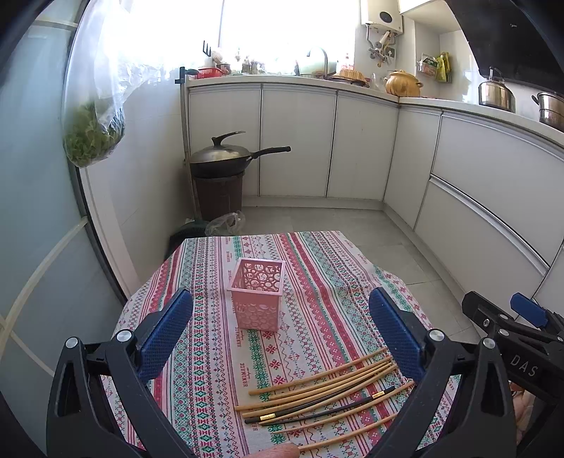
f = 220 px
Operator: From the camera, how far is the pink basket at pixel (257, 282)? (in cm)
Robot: Around 37.2 cm.
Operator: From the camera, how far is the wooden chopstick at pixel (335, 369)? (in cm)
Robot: Around 27.4 cm.
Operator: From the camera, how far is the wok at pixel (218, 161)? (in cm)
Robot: Around 83.9 cm.
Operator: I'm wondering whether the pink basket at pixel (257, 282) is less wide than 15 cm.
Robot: yes
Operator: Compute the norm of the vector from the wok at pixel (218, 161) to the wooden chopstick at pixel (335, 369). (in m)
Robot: roughly 0.826 m
